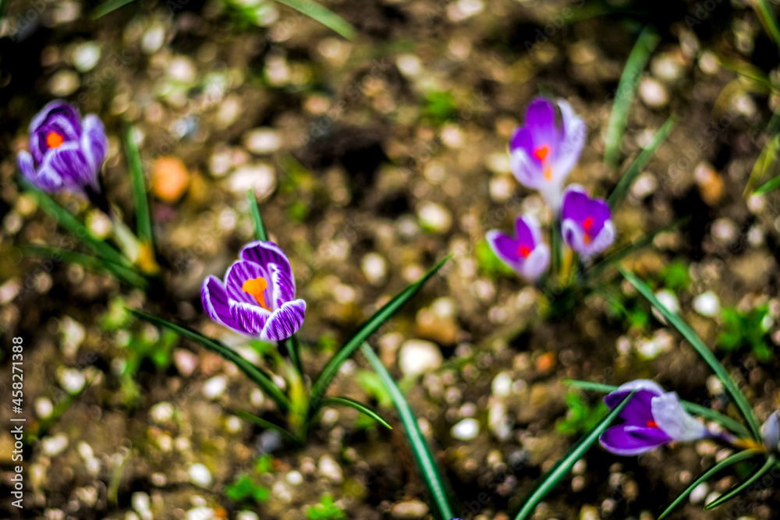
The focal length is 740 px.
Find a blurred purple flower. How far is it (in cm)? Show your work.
Pixel: (649, 419)
Edge pixels: (601, 433), (703, 424)
Size in the image = √((703 - 601)² + (433 - 424)²) = 102 px
True size ≈ 4.3 cm
Depth = focal length × true size / size in the image = 740 × 4.3 / 102 = 31.2 cm
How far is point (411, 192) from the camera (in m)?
0.425
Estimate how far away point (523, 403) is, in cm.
37.6
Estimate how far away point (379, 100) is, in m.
0.441
